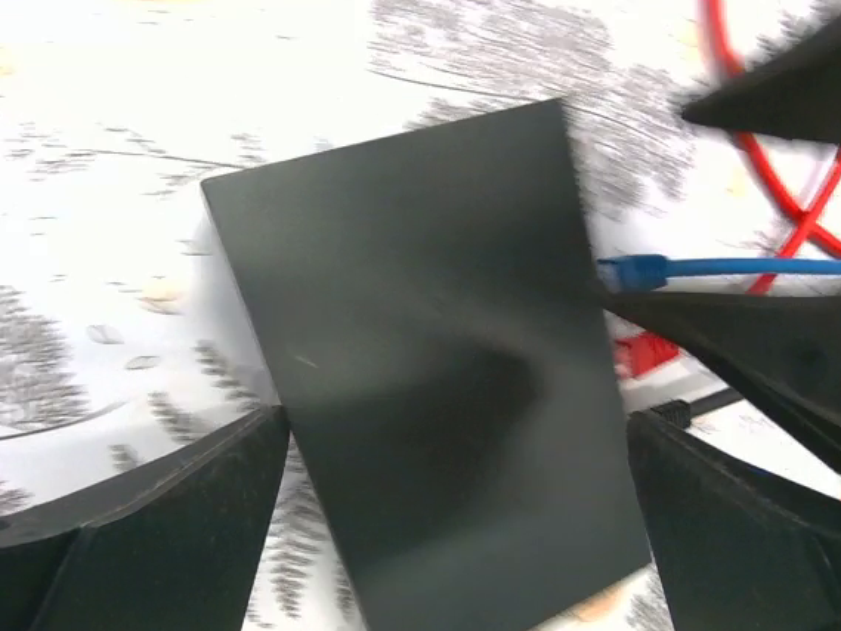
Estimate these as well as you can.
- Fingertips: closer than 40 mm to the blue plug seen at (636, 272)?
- no
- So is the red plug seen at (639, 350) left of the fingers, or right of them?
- The red plug seen at (639, 350)? right.
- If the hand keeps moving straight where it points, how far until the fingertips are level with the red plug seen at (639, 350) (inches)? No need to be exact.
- Still 2 in.
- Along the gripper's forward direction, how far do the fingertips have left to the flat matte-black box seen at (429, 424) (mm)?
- Estimated 8 mm.
